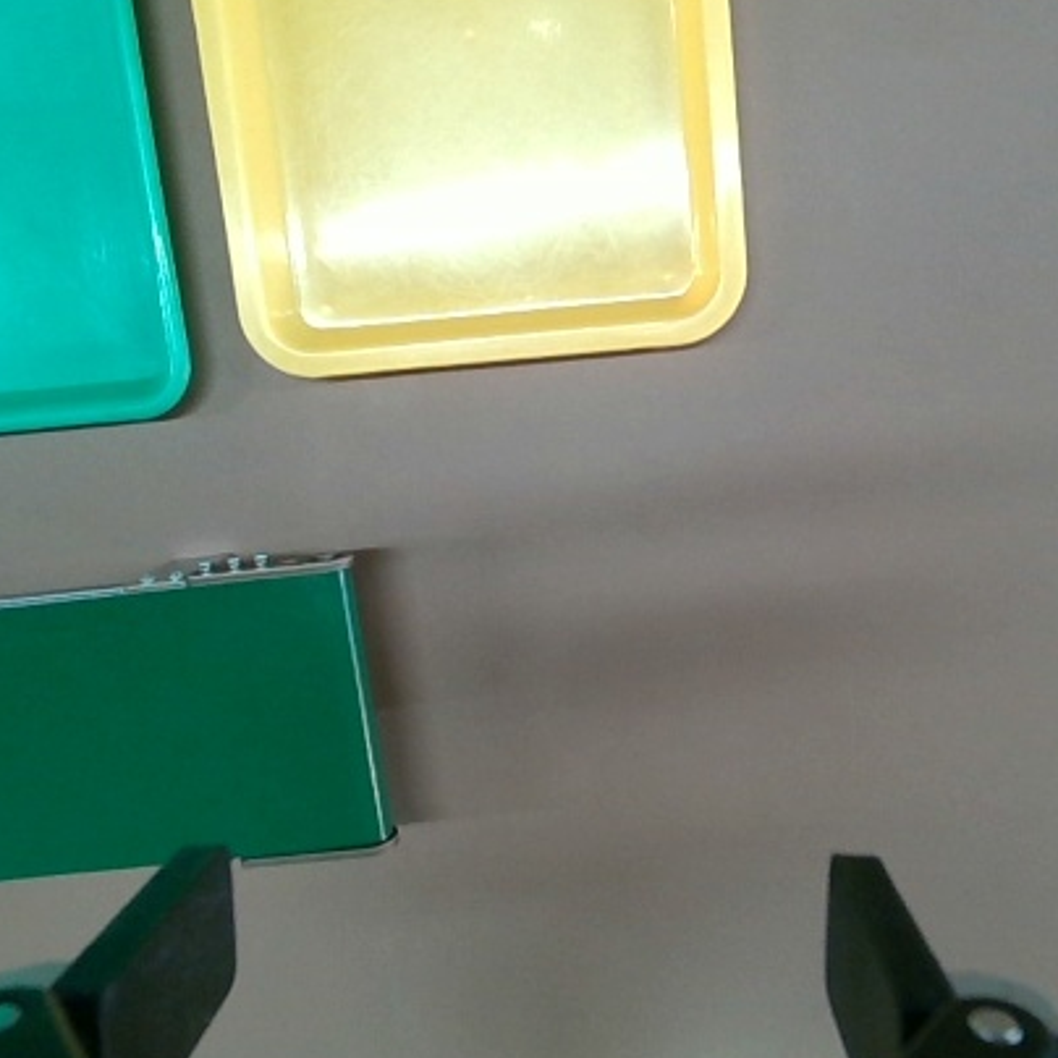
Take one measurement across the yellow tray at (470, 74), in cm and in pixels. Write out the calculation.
Physical size ≈ 26.2 cm
Edge pixels: (213, 130), (732, 91)
Size in pixels = √((732 - 213)² + (130 - 91)²) = 520 px
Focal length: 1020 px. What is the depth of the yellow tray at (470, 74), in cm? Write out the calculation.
Distance from the camera = focal length × physical size / size in pixels = 1020 × 26.2 / 520 = 51.4 cm
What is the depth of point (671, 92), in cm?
52.8
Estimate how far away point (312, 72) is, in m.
0.528
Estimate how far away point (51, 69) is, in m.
0.528
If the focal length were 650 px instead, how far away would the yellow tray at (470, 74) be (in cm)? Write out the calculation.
Distance from the camera = focal length × physical size / size in pixels = 650 × 26.2 / 520 = 32.8 cm
